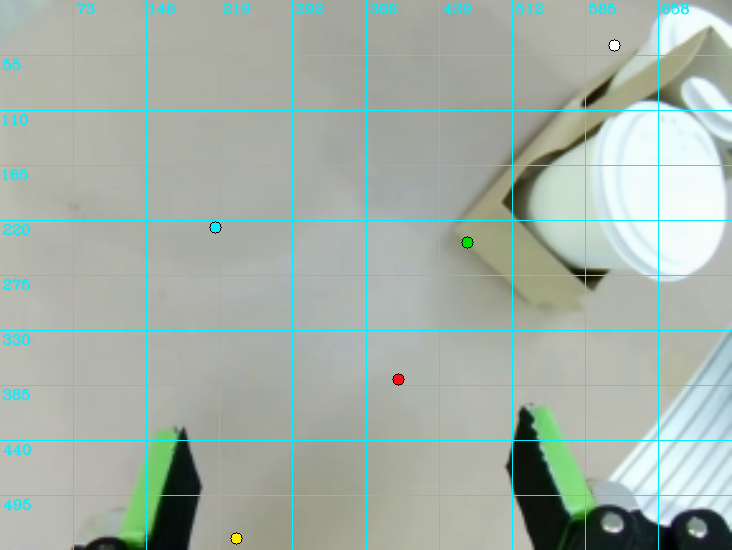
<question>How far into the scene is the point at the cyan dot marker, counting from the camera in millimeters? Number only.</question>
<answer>381</answer>
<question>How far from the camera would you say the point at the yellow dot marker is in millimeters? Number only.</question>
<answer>357</answer>
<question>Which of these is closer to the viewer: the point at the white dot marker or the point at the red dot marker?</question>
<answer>point at the red dot marker</answer>
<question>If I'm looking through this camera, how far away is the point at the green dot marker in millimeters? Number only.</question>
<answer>401</answer>
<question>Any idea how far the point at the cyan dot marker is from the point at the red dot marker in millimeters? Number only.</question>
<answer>169</answer>
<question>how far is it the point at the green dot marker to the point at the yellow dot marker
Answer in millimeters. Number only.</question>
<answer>271</answer>
